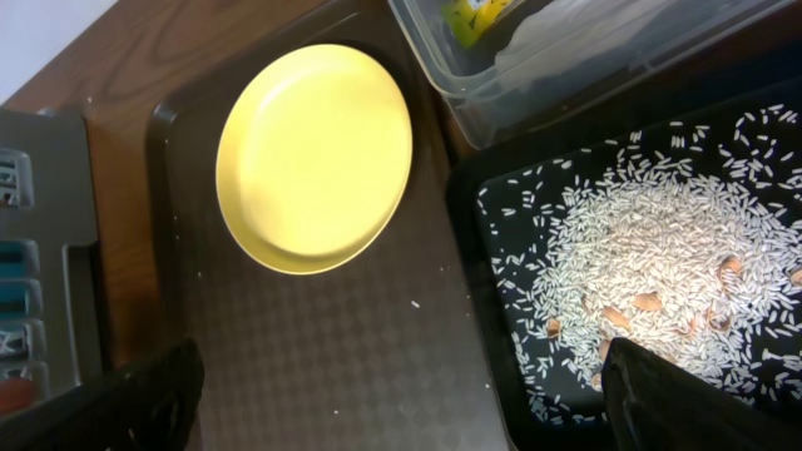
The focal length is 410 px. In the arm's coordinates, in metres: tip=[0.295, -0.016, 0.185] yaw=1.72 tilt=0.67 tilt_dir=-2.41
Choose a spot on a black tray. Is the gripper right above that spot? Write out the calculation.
Black tray: at (503, 160)
Where the gripper would land: (512, 307)
Gap right in the image ≈ -0.003 m
Gap up in the image ≈ 0.097 m
Image right, in the arm's axes = (cos(yaw), sin(yaw)) = (cos(1.72), sin(1.72)) = (-0.149, 0.989)
Image up, in the arm's axes = (-sin(yaw), cos(yaw)) = (-0.989, -0.149)
Move = gap right × image right + gap up × image up = -0.003 × (-0.149, 0.989) + 0.097 × (-0.989, -0.149) = (-0.095, -0.017) m
Goal = tip + move = (0.295, -0.016) + (-0.095, -0.017) = (0.200, -0.033) m
Distance to move = √((-0.095)² + (-0.017)²) = 0.097 m
Lined up (within 0.02 m)? 0.097 ≥ 0.02, so no
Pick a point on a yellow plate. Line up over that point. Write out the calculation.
Yellow plate: at (316, 150)
Where the gripper would land: (512, 307)
Gap right in the image ≈ -0.154 m
Gap up in the image ≈ 0.121 m
Image right, in the arm's axes = (cos(yaw), sin(yaw)) = (cos(1.72), sin(1.72)) = (-0.149, 0.989)
Image up, in the arm's axes = (-sin(yaw), cos(yaw)) = (-0.989, -0.149)
Move = gap right × image right + gap up × image up = -0.154 × (-0.149, 0.989) + 0.121 × (-0.989, -0.149) = (-0.097, -0.170) m
Goal = tip + move = (0.295, -0.016) + (-0.097, -0.170) = (0.198, -0.186) m
Distance to move = √((-0.097)² + (-0.170)²) = 0.196 m
Lined up to begin with (within 0.02 m)? 0.196 ≥ 0.02, so no
